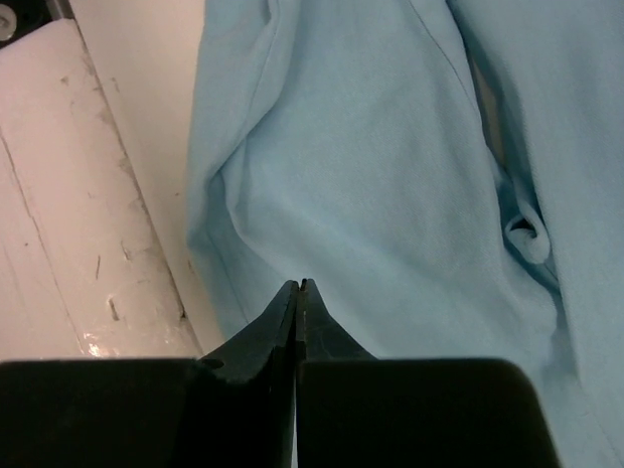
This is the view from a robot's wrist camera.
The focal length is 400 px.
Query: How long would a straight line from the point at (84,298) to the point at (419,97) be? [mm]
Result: 301 mm.
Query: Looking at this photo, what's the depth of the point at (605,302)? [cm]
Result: 25.0 cm.
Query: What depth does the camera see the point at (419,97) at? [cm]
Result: 26.7 cm.
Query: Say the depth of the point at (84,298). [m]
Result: 0.322 m.
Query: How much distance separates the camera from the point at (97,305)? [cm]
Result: 32.1 cm.
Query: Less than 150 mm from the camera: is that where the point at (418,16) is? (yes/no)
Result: No.
